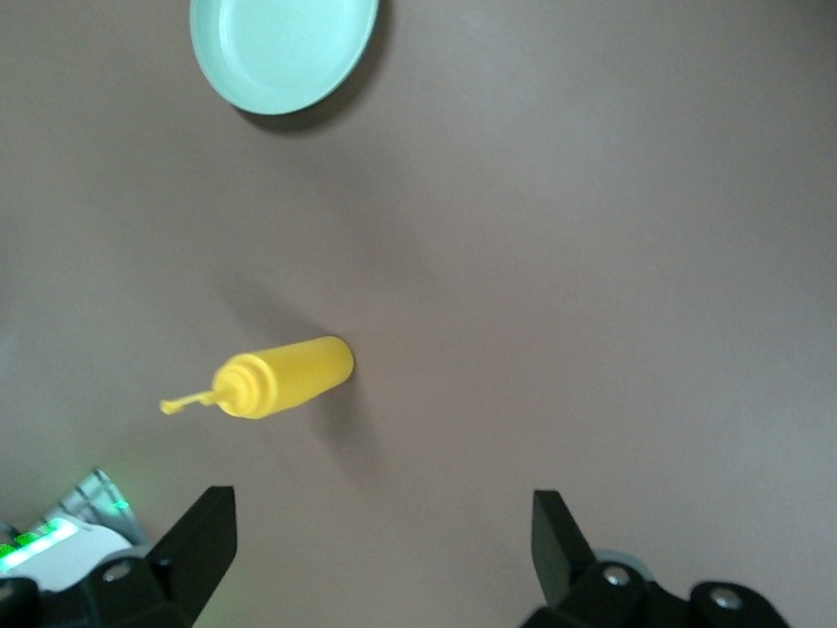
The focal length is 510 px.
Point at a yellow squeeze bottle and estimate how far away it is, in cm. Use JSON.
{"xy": [256, 385], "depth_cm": 34.2}
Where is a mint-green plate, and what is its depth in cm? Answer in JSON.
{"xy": [275, 55], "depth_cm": 48.6}
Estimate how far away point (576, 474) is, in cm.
42.5
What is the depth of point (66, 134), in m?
0.586
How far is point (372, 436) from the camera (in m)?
0.484
